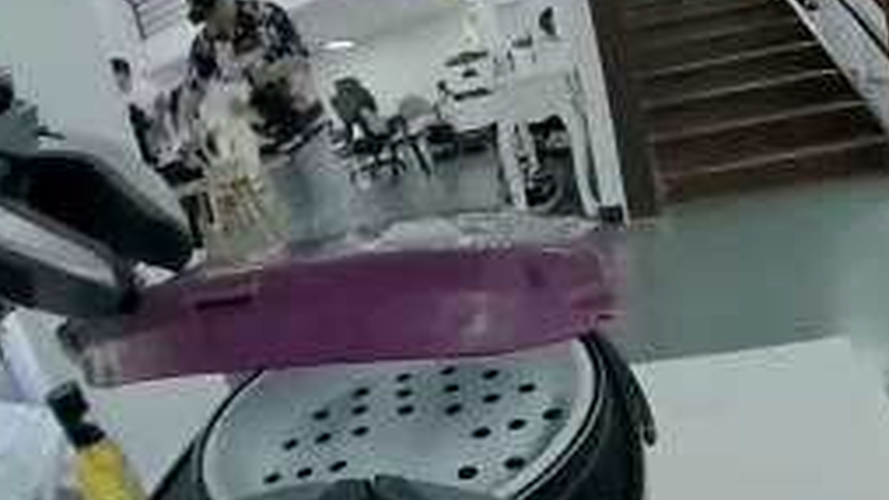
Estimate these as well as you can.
Question: Quick one: is the lid at (491, 284) under 0.083 m wide?
Answer: Yep.

Question: What's the z-distance of the lid at (491, 284) from the camera? Give it in m.
Answer: 0.16

Question: How far from the camera would you say the staircase at (747, 103) is? Give it in m.
Answer: 2.46

